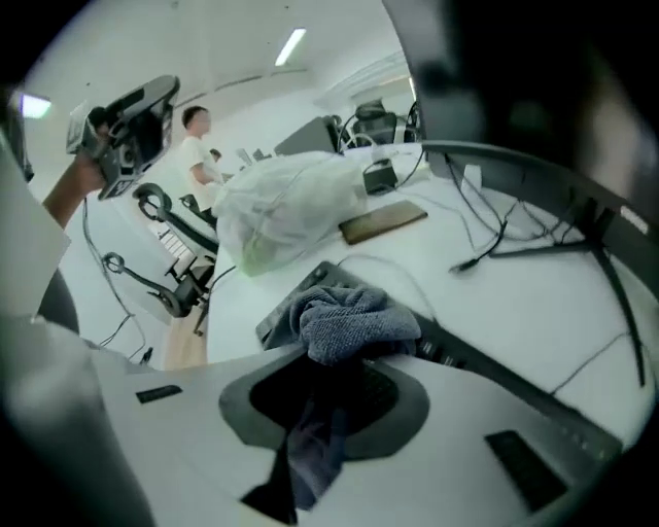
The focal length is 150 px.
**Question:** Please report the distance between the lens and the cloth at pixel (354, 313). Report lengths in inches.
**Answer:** 3.7 inches

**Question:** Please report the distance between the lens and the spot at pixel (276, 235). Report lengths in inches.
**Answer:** 10.4 inches

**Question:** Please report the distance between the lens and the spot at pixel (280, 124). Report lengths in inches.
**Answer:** 116.2 inches

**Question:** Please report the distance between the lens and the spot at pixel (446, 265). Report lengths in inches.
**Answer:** 6.6 inches

